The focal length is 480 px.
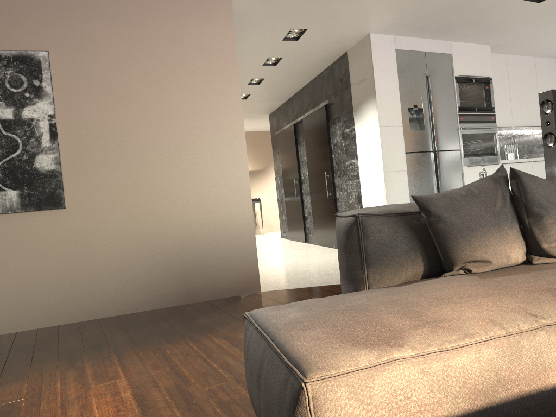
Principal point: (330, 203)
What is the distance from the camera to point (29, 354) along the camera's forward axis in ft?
9.21

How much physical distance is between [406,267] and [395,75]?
3967 millimetres

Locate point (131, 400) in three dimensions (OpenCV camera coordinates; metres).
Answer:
(-0.82, 0.81, 1.96)

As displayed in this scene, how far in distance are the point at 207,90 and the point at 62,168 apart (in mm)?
1252

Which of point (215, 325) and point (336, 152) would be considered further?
point (336, 152)

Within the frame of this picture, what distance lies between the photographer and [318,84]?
6.88 metres

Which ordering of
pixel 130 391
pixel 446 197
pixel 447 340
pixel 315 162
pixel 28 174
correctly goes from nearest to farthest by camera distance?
pixel 447 340, pixel 446 197, pixel 130 391, pixel 28 174, pixel 315 162

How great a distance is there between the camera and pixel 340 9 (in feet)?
14.8

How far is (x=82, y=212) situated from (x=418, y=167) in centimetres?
352

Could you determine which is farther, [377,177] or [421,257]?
[377,177]

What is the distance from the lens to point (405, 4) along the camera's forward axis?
179 inches

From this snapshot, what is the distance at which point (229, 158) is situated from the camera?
400 cm

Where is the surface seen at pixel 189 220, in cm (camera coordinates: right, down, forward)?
(-114, 14, 387)

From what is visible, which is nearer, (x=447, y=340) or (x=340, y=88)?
(x=447, y=340)

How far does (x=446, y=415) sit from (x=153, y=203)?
10.5ft

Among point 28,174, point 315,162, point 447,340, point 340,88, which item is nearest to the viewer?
point 447,340

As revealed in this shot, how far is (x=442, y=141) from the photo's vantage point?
573cm

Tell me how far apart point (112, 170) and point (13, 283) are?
1.06m

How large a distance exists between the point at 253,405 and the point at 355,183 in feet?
15.3

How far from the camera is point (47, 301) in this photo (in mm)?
3511

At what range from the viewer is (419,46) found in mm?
5610

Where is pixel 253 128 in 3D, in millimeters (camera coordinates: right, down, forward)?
(-1806, -1763, 11260)

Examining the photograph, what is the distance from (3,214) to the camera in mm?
3425
